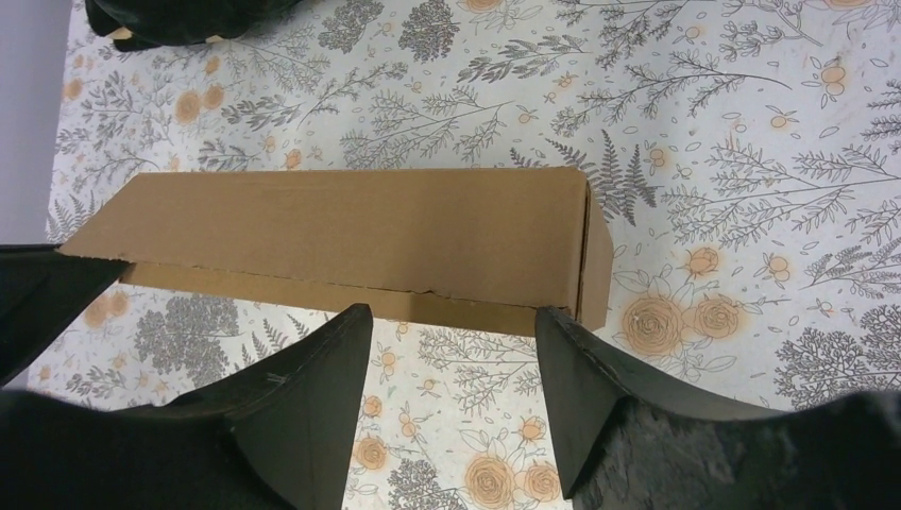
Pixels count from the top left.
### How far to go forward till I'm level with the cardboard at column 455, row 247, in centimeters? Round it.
3

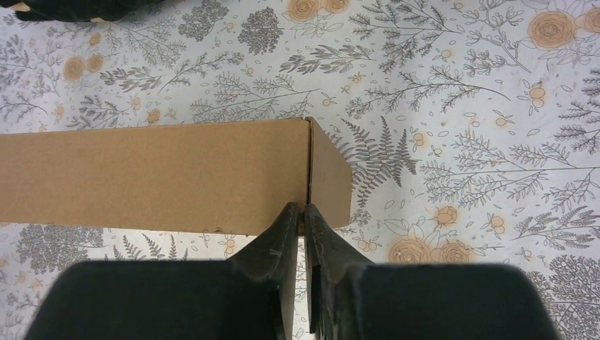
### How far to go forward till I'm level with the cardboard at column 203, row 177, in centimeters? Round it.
2

